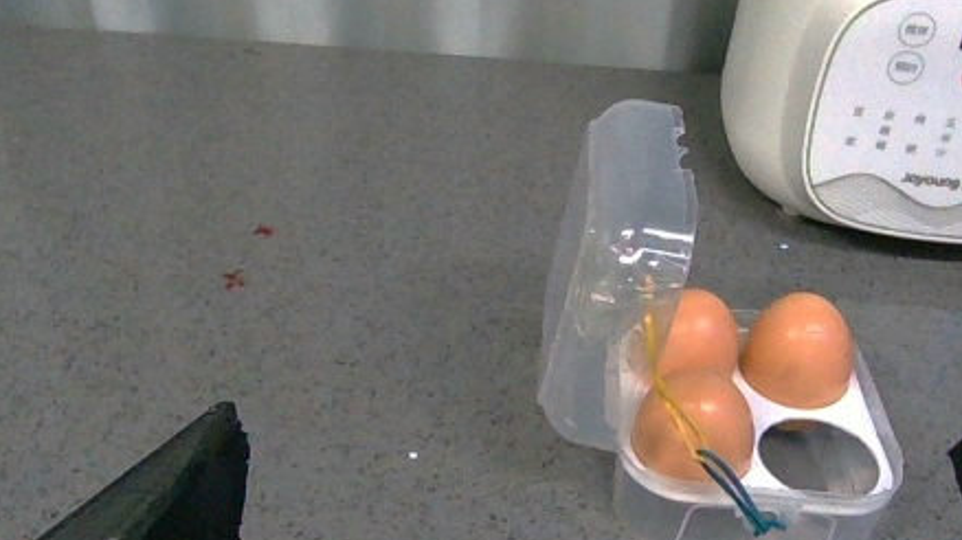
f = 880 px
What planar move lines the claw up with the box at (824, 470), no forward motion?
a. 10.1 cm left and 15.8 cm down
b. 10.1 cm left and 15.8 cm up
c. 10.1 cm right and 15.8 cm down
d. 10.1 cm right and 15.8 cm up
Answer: c
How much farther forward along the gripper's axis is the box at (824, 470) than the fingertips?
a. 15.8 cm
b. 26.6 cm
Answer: a
